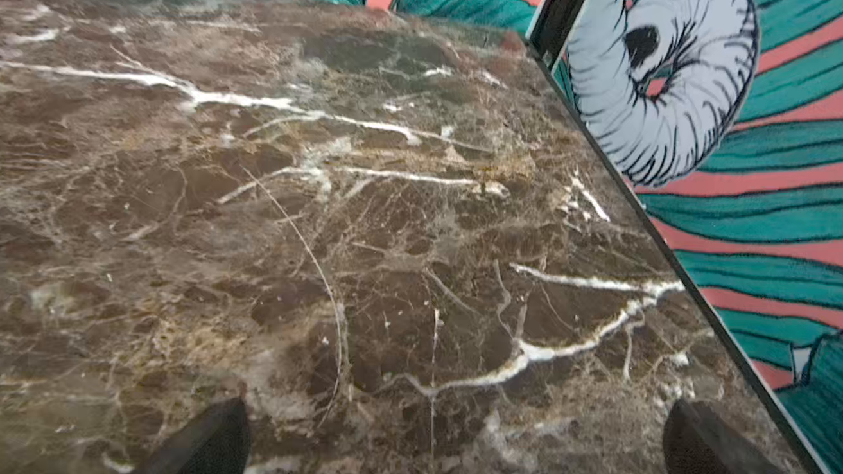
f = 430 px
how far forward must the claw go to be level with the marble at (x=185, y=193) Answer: That'd be 12.8 cm.
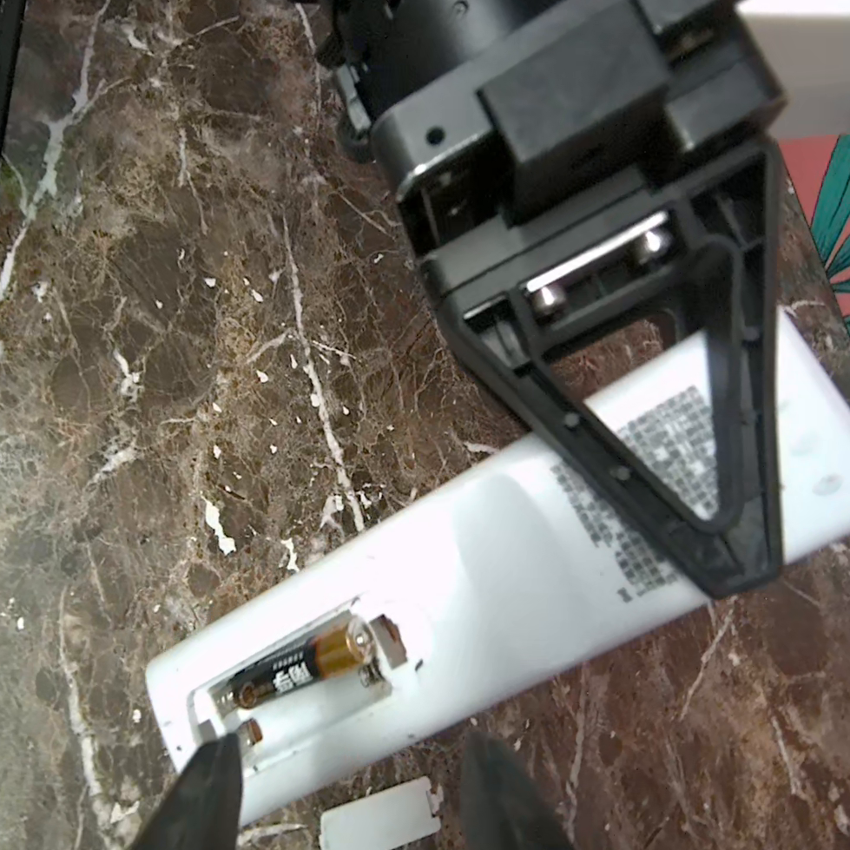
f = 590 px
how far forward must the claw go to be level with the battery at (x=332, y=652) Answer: That'd be 4.2 cm.
